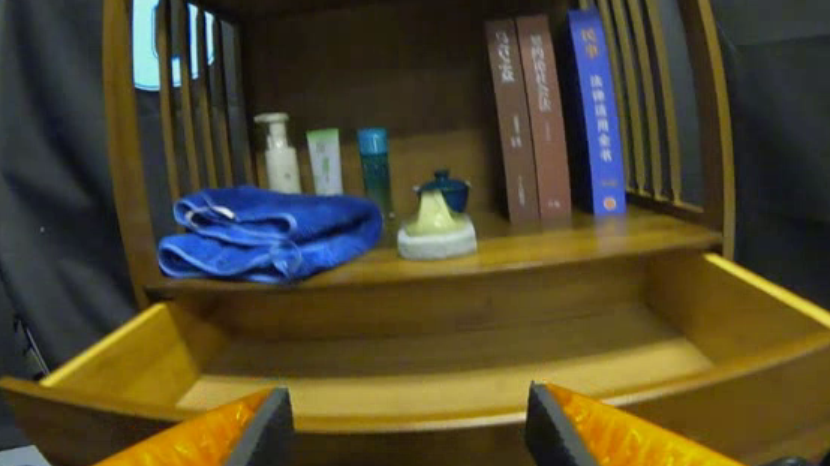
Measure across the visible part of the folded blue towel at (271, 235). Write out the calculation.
True size ≈ 19.7 cm
Opposite edges: (182, 230), (377, 242)
Size in pixels = √((377 - 182)² + (242 - 230)²) = 195 px
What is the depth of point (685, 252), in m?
0.397
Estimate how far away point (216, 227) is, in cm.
44.8
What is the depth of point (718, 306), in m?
0.337
